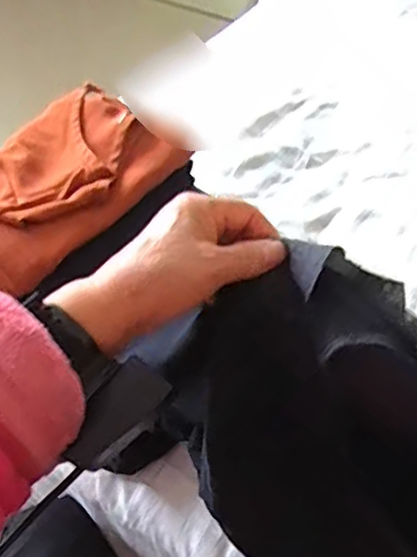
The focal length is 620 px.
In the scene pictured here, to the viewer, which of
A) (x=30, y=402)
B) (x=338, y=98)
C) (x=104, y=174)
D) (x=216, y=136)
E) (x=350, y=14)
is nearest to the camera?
(x=30, y=402)

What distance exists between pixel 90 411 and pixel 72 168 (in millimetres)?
353

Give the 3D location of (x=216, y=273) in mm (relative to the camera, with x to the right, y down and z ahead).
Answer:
(4, -2, 356)

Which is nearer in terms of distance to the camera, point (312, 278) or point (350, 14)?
point (312, 278)

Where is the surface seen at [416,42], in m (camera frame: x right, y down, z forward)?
(0.352, -0.393, 1.167)

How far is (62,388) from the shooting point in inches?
11.84

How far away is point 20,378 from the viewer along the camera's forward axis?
29.0cm

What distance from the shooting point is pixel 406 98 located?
40.44 inches

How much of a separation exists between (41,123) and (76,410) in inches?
18.19

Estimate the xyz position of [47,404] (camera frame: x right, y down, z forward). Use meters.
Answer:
(-0.080, 0.062, 0.297)

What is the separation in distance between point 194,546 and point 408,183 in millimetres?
564

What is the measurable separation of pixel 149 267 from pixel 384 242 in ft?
1.588

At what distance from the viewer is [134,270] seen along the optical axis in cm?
34.4

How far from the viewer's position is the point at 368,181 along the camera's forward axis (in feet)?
2.827

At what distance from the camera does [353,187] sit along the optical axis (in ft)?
2.794

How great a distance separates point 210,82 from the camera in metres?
0.995

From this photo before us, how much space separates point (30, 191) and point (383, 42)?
792 millimetres

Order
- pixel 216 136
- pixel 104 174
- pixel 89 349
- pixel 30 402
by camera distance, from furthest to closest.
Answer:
pixel 216 136
pixel 104 174
pixel 89 349
pixel 30 402

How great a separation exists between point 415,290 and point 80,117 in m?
0.409

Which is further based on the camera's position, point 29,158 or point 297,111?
point 297,111

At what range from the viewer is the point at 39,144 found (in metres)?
0.663

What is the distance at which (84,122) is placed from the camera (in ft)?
2.223

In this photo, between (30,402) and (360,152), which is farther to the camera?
(360,152)
